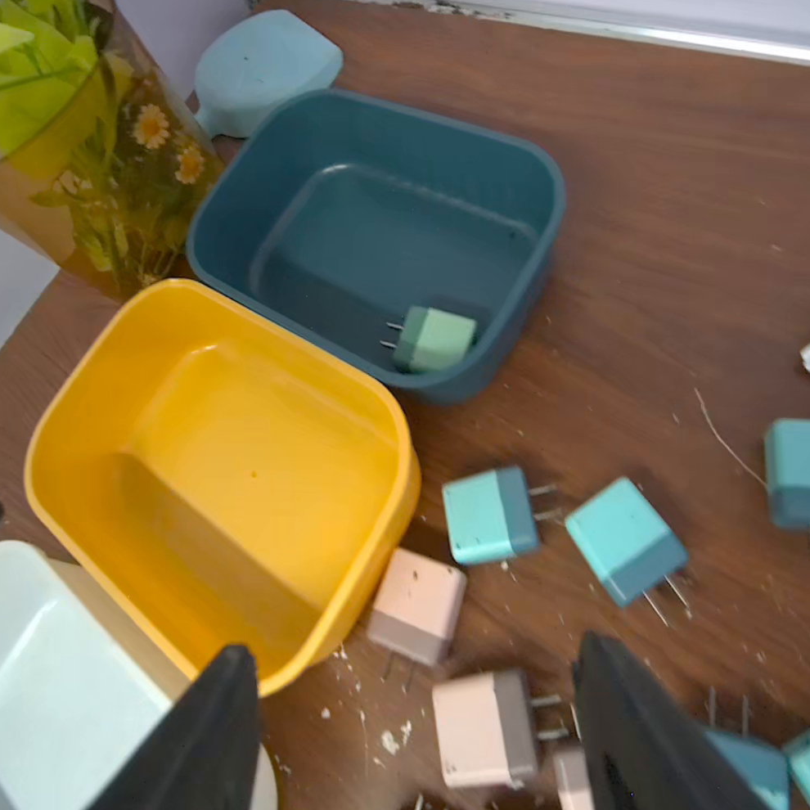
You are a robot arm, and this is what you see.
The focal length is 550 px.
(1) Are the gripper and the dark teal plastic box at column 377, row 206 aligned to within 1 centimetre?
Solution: no
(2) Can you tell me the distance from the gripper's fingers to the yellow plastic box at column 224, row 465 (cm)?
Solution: 32.5 centimetres
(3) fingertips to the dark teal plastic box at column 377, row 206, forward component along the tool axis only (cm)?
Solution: 38.4 centimetres
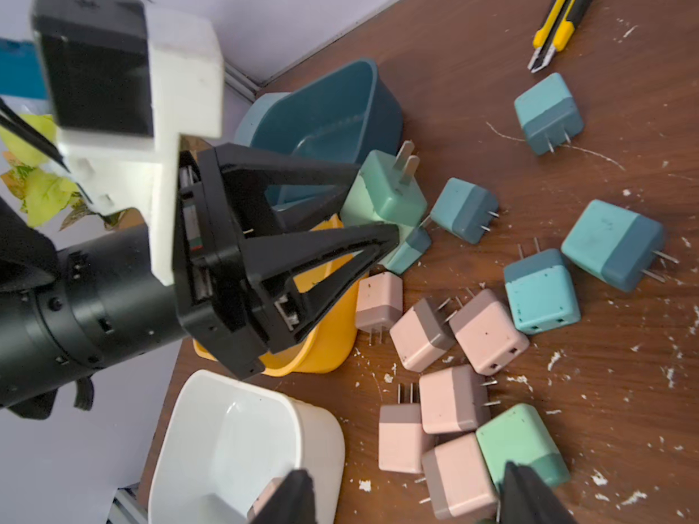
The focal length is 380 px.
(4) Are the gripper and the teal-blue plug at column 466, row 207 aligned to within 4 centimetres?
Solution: no
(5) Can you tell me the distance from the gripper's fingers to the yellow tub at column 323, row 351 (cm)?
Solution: 27.4 centimetres
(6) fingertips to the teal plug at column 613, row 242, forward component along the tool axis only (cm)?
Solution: 16.6 centimetres
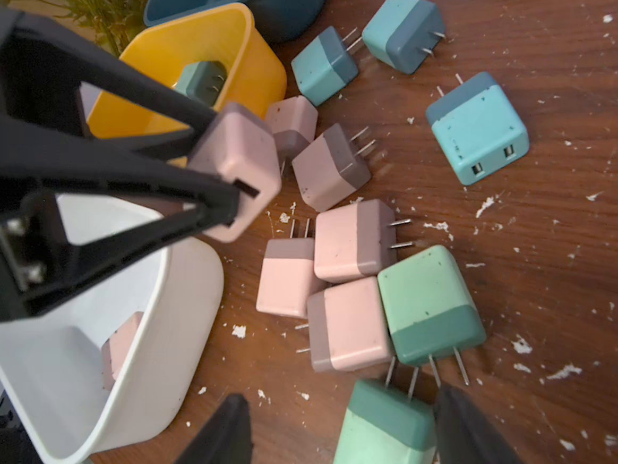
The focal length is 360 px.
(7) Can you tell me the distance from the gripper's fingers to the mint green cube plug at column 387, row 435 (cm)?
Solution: 8.9 centimetres
